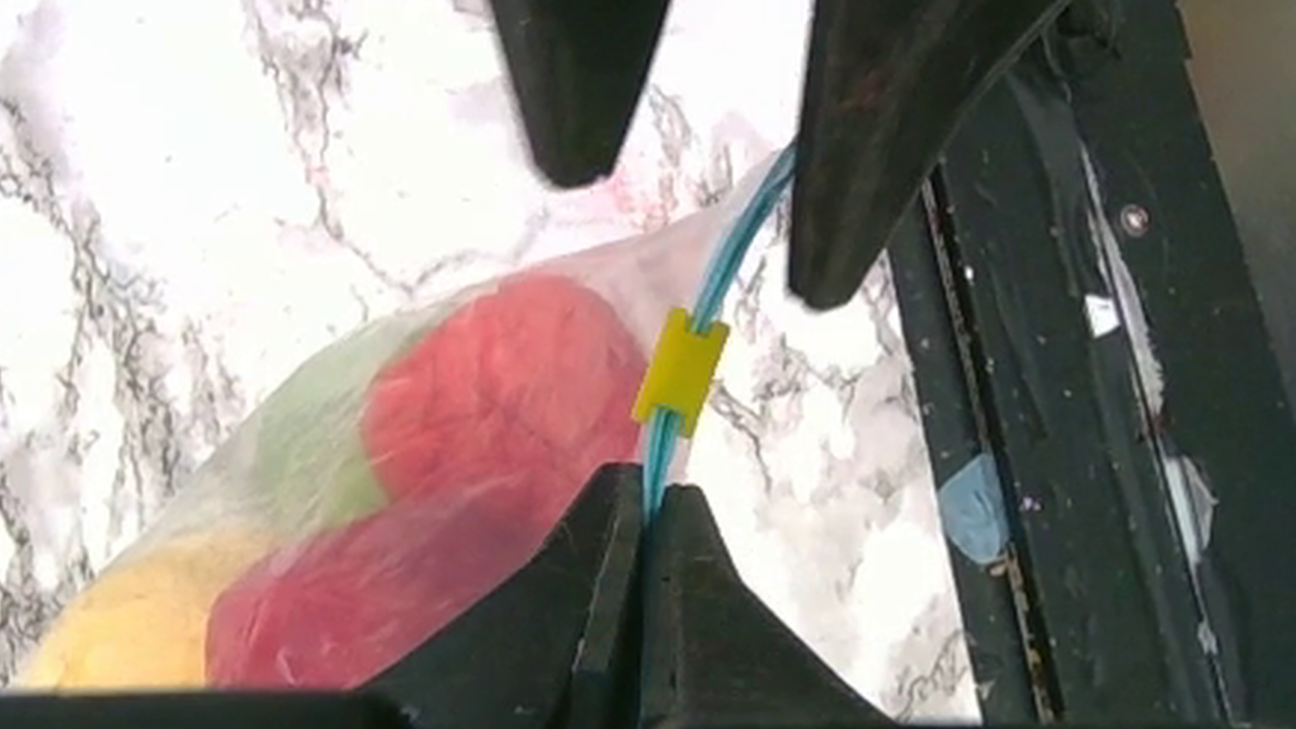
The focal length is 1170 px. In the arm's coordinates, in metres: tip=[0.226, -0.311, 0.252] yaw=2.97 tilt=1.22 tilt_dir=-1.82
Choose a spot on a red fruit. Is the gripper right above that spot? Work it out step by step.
Red fruit: pixel (333, 608)
Spot straight below the gripper: (538, 669)
Error right in the picture ≈ -0.043 m
Error up in the picture ≈ -0.005 m, ignoring height (the point only appears above the landing spot because of the viewpoint)
Picture right, in the arm's axes = (cos(yaw), sin(yaw)) = (cos(2.97), sin(2.97)) = (-0.985, 0.171)
Picture up, in the arm's axes = (-sin(yaw), cos(yaw)) = (-0.171, -0.985)
Move = error right × picture right + error up × picture up = -0.043 × (-0.985, 0.171) + (-0.005) × (-0.171, -0.985) = (0.043, -0.002) m
Target = tip + move = (0.226, -0.311) + (0.043, -0.002) = (0.269, -0.313) m
Length of the move = √(0.043² + (-0.002)²) = 0.043 m
Lined up (within 0.02 m)? 0.043 ≥ 0.02, so no
